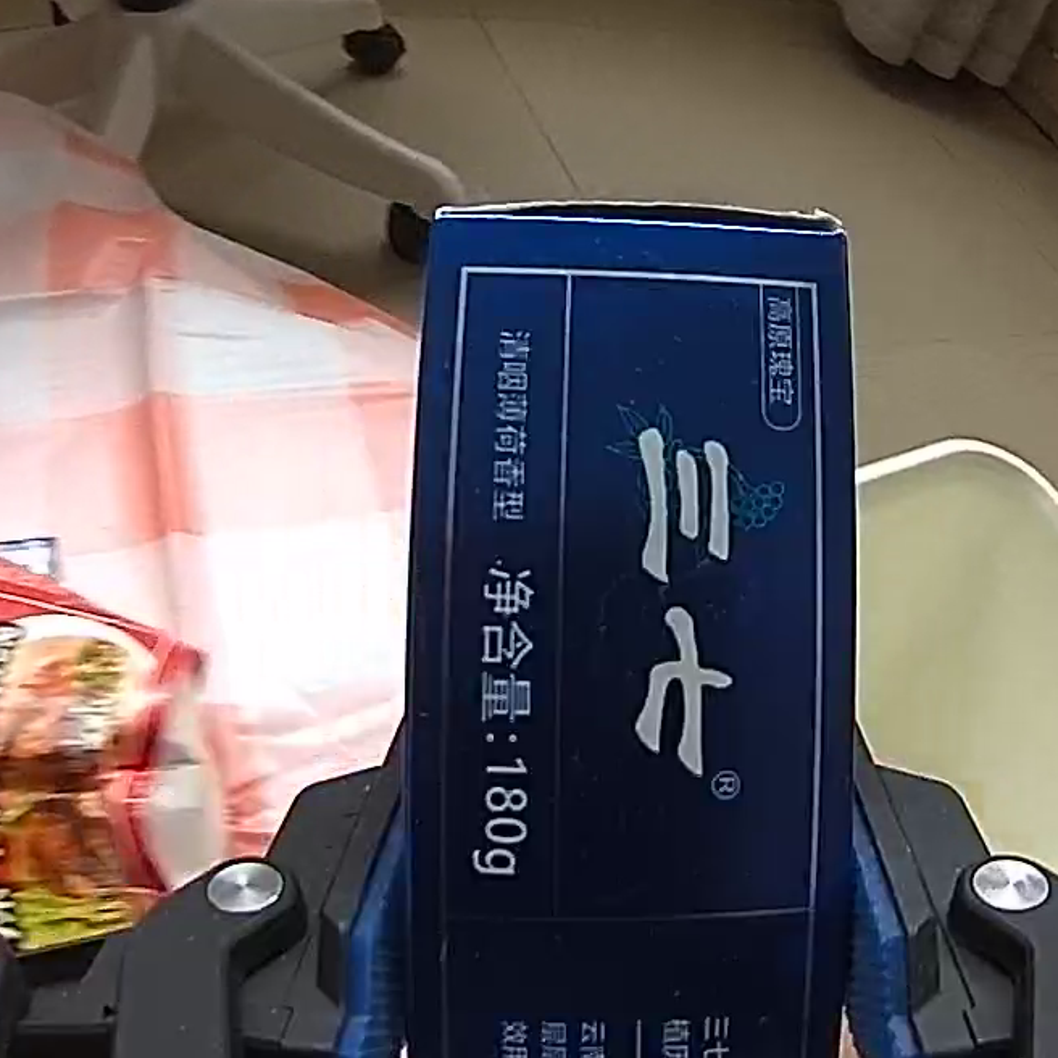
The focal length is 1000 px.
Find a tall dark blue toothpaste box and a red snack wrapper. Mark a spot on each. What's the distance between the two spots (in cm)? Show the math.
Tall dark blue toothpaste box: pixel (634, 402), depth ≈ 9.3 cm
Red snack wrapper: pixel (24, 781), depth ≈ 17.2 cm
Gap across the image ≈ 14.6 cm
Depth gap = 17.2 − 9.3 = 7.9 cm
Distance = √(gap across the image² + depth gap²) = √(14.6² + 7.9²) = 16.6 cm
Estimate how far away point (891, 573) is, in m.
0.441
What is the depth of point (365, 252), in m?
0.776
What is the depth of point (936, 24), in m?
1.258
